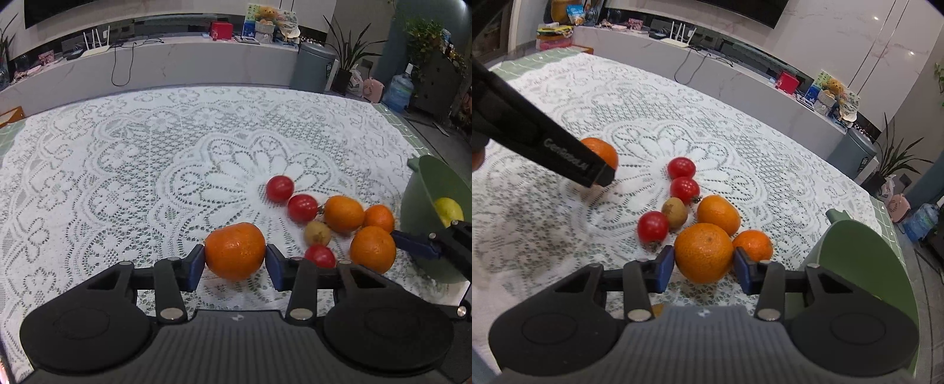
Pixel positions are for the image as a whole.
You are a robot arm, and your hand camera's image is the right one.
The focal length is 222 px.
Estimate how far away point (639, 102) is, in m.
0.36
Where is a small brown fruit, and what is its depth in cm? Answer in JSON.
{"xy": [675, 210], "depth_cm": 20.1}
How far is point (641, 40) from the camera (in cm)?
128.0
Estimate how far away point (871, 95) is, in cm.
123.6
